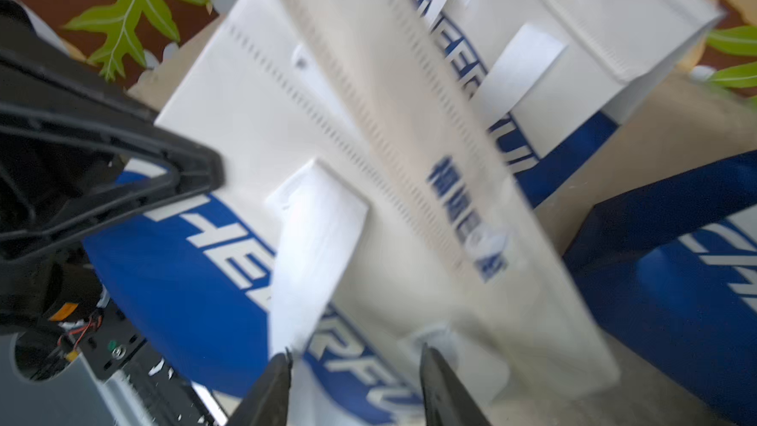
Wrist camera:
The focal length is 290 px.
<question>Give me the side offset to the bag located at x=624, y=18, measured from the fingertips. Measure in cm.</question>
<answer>right: 12.3 cm</answer>
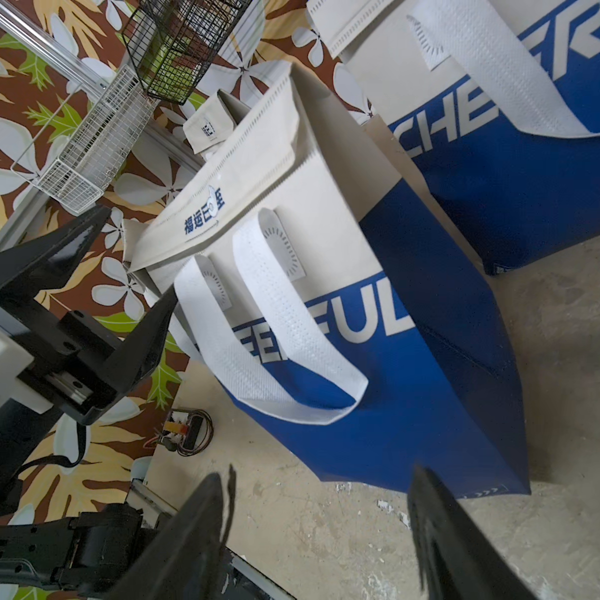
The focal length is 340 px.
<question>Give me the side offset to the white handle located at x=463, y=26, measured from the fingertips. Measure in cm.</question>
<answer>right: 7.5 cm</answer>
